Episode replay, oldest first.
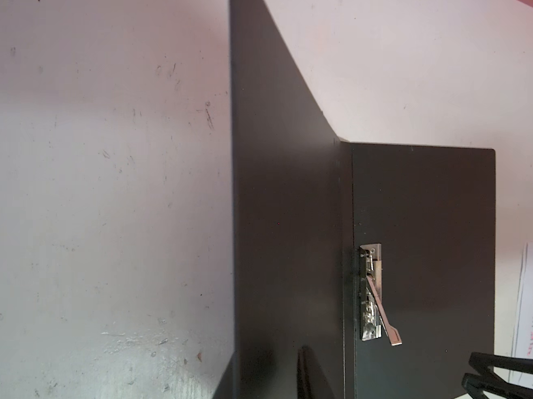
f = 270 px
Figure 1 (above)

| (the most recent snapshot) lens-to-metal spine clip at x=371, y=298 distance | 298 millimeters |
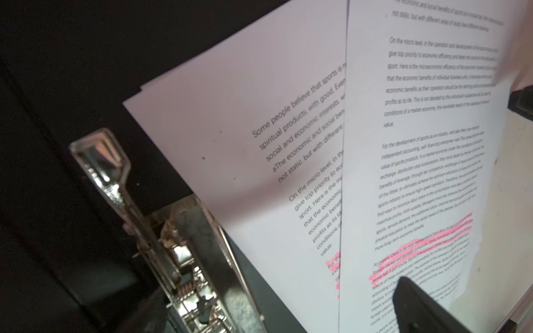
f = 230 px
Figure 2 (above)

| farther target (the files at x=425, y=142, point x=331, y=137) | The files at x=425, y=142 |
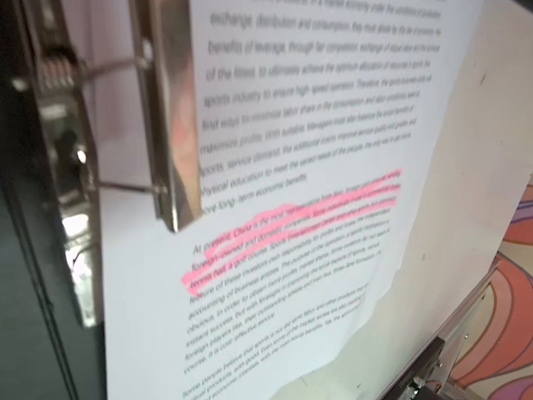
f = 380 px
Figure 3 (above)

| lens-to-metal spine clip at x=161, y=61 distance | 65 millimeters |
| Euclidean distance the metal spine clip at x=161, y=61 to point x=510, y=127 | 398 millimeters |
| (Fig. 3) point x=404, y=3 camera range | 171 millimeters |
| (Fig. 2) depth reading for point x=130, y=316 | 75 millimeters |
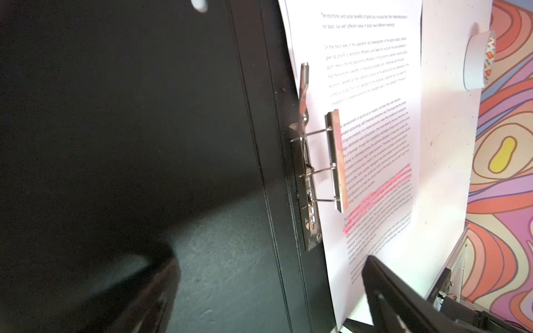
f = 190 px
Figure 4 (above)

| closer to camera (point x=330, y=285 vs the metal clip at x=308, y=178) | The metal clip at x=308, y=178 |
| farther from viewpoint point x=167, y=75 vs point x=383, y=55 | Point x=383, y=55 |
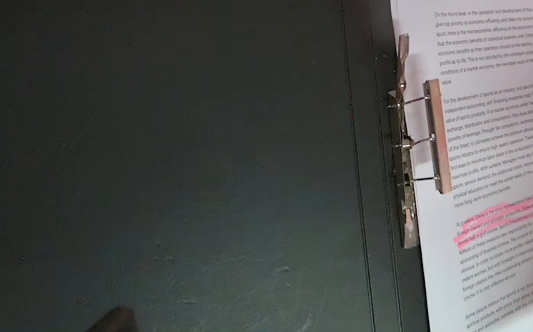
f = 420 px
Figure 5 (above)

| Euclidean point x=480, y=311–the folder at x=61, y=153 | 288 millimeters |
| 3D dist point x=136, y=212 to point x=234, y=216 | 49 millimeters |
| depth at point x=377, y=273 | 272 millimeters |
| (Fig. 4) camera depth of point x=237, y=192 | 114 millimeters |
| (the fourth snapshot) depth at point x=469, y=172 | 477 millimeters |
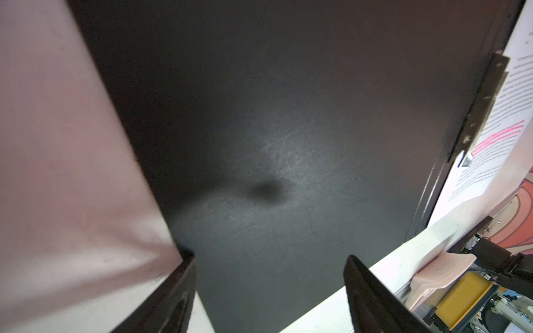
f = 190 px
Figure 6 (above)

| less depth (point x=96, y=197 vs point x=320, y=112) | Point x=96, y=197 |
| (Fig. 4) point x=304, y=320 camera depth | 166 millimeters |
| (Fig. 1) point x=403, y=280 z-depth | 317 millimeters |
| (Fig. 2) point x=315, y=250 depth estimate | 137 millimeters |
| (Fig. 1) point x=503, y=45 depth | 377 millimeters |
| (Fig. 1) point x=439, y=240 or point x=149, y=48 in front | Point x=149, y=48 |
